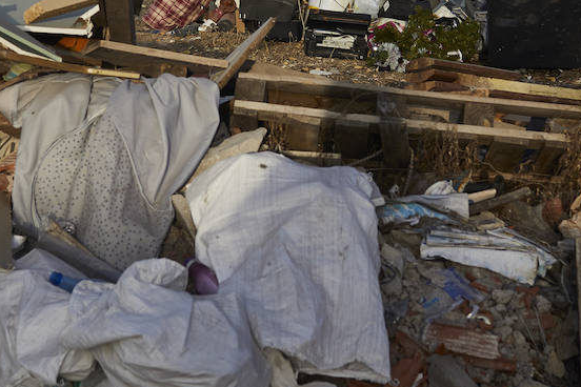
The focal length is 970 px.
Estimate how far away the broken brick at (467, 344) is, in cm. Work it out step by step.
Opposite edges: (425, 334), (499, 347)
Real size ≈ 25.8 cm
Size in pixels = sqrt((499 - 425)^2 + (347 - 334)^2) = 75 px
Distance = focal length * real size / size in pixels = 970 * 25.8 / 75 = 333.7 cm
